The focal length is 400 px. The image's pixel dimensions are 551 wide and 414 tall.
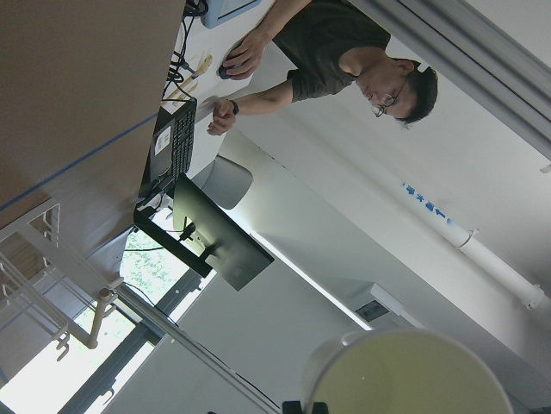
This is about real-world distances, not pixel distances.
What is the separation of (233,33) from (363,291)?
6.727 feet

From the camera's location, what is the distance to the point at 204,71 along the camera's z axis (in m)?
1.018

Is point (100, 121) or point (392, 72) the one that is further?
point (392, 72)

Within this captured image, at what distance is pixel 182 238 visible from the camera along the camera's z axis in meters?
1.253

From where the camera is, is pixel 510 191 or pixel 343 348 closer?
pixel 343 348

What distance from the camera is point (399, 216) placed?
2535mm

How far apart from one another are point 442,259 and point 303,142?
1.130 metres

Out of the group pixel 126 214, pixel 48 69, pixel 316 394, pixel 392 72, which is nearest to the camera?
pixel 316 394

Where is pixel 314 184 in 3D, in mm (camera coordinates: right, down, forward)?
(233, -151, 2403)

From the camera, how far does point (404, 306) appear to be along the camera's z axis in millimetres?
2588

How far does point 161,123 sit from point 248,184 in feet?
4.878

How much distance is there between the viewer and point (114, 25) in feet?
1.539

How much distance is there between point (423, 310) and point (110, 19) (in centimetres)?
249.0

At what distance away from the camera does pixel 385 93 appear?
1.305 meters

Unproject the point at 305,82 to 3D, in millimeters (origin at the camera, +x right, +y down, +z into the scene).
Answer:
(105, -454, 1435)

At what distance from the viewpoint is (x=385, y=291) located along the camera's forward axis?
2.583 m

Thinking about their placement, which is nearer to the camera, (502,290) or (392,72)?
(392,72)

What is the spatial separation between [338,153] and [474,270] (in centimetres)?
113.5

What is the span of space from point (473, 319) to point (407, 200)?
0.794 metres

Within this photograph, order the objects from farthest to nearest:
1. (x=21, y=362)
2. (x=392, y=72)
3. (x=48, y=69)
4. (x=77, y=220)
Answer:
(x=392, y=72) → (x=21, y=362) → (x=77, y=220) → (x=48, y=69)

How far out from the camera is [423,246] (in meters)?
2.478

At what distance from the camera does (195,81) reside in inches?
40.99

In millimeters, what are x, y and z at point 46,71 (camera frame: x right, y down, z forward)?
(-247, -148, 428)
